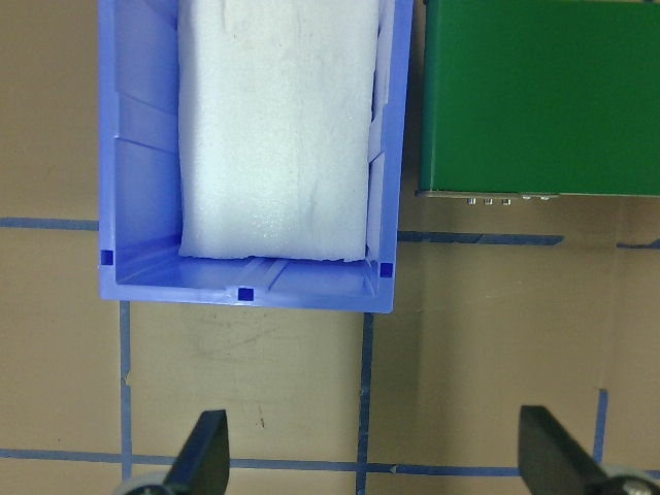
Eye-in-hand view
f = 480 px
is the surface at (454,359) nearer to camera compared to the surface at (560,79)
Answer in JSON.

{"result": false}

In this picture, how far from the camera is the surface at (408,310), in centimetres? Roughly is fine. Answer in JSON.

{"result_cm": 47}

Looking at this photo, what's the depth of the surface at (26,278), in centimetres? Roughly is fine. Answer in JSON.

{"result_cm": 47}

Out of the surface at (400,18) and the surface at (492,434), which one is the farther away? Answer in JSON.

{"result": "surface at (492,434)"}

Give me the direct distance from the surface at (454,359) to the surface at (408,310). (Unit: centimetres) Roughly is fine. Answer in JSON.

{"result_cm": 7}

